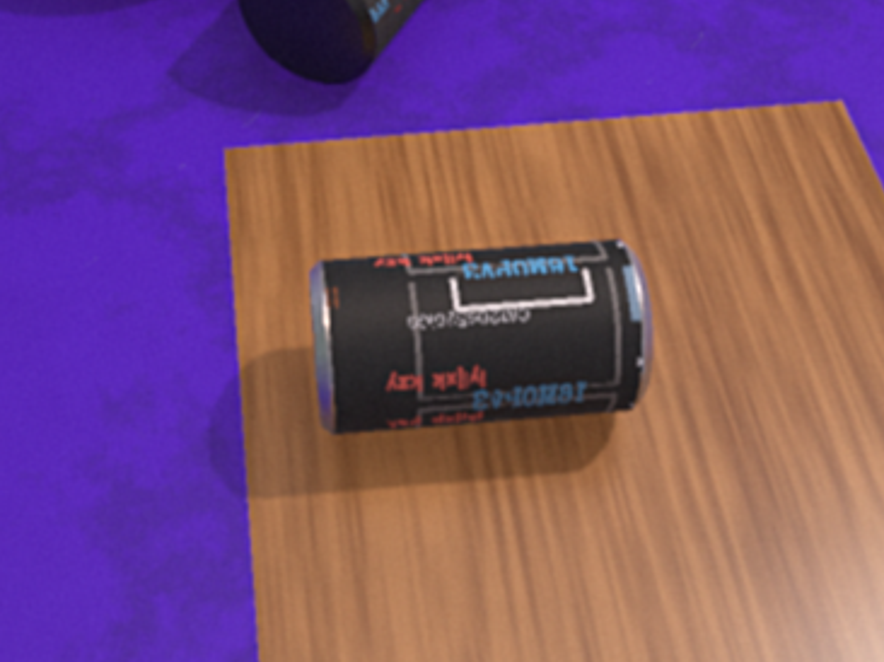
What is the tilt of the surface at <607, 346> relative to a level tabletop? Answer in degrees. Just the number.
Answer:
50
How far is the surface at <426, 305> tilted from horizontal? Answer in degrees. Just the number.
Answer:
16
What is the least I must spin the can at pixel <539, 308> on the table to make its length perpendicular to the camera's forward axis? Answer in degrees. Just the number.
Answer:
7
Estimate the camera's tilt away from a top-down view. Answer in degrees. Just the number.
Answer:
38
